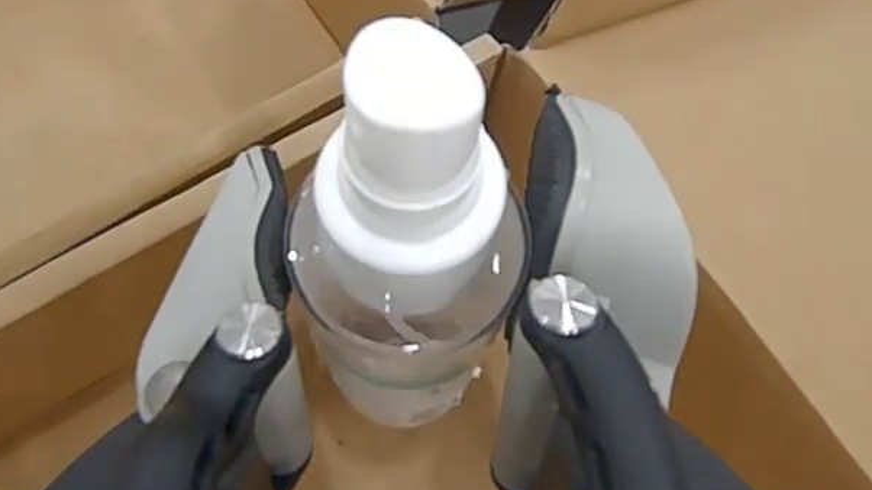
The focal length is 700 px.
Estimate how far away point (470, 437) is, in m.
0.200
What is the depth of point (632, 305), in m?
0.099
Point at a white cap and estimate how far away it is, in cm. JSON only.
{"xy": [413, 179], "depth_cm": 8.6}
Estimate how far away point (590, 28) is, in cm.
18.7
